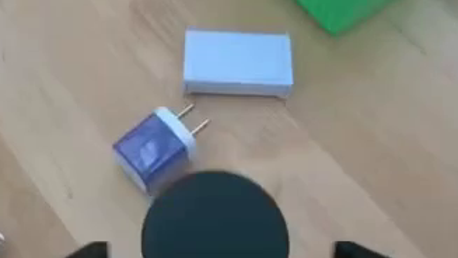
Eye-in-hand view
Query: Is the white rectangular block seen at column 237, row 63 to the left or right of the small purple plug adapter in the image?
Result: right
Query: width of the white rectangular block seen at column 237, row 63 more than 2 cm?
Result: yes
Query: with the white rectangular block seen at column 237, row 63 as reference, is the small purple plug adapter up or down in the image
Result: down
